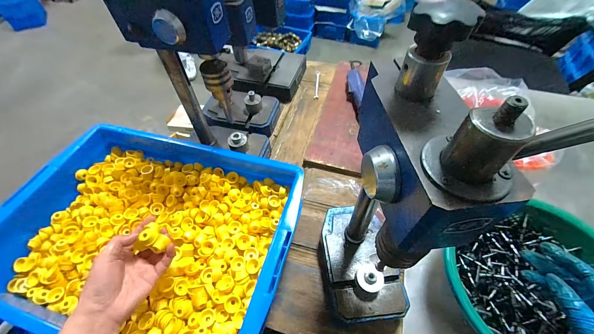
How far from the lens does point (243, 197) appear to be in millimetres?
510

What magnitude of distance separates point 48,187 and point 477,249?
80.5cm

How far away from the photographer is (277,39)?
1.79 m

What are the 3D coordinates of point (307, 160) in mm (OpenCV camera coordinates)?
(25, -16, 618)

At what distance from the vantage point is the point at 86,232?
46.9 cm

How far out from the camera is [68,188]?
0.53 meters

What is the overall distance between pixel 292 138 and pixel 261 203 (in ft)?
0.78

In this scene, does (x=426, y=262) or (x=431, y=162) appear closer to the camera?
(x=431, y=162)

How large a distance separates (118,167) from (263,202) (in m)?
0.33

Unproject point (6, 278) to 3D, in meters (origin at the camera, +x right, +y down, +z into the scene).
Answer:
(-0.502, 0.193, 0.438)

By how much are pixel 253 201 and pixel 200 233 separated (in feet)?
0.37

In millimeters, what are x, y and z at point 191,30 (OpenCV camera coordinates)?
(-148, -192, 356)

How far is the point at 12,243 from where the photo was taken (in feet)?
1.45

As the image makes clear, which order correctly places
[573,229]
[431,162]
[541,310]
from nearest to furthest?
1. [431,162]
2. [541,310]
3. [573,229]

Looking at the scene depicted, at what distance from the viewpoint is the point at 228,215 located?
0.48m

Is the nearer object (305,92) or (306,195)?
(306,195)

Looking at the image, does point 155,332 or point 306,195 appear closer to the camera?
point 155,332

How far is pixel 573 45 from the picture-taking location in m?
1.36

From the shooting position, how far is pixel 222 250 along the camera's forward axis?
439mm

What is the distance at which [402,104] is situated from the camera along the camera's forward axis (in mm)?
207

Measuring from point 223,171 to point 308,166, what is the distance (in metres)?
0.20

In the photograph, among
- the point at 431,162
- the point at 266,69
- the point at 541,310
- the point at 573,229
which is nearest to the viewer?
the point at 431,162

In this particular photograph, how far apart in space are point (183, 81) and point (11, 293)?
471 mm
